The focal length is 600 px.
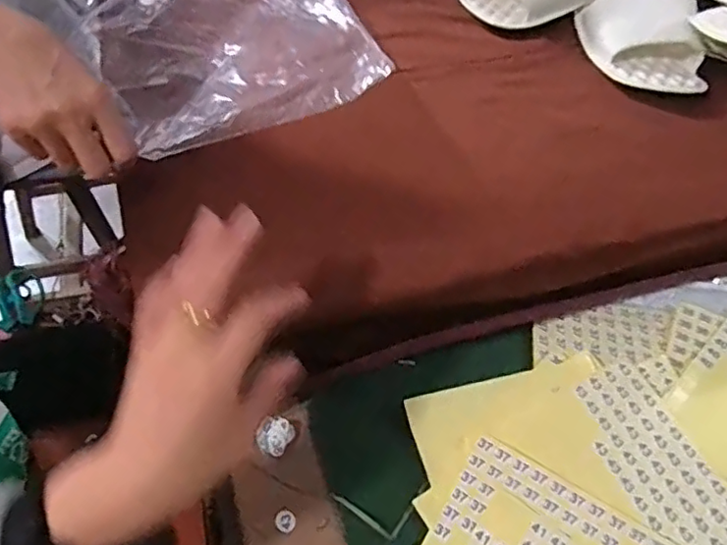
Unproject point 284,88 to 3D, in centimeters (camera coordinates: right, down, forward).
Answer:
(-6.6, -15.1, 48.3)

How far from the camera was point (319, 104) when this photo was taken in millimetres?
468

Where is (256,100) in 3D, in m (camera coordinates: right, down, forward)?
(-0.088, -0.141, 0.479)

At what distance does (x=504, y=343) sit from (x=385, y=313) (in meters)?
0.12

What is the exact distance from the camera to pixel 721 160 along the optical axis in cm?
54.9

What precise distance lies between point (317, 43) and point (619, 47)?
291mm

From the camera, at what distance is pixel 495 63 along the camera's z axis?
0.58 meters

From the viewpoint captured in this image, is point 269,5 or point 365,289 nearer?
point 365,289

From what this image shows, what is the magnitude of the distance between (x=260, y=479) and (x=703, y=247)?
0.41m

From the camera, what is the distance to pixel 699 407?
0.49 metres

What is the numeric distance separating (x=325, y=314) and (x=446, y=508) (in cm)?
15.9

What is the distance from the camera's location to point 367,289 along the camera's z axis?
0.45 m

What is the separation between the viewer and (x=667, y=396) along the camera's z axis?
48.9 cm

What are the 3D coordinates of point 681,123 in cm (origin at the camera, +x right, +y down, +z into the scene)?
(29.1, -13.9, 57.0)

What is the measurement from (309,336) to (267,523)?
0.13m

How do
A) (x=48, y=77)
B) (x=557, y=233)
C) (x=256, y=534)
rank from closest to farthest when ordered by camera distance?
(x=48, y=77)
(x=256, y=534)
(x=557, y=233)

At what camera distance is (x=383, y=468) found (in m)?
0.45

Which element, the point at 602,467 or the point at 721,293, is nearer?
the point at 602,467

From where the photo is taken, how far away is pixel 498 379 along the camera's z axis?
48.9 centimetres

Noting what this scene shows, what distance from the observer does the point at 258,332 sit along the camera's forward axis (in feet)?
1.04

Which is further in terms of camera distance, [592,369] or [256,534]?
[592,369]

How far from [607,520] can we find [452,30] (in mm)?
458

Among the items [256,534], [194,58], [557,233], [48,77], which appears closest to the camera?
[48,77]
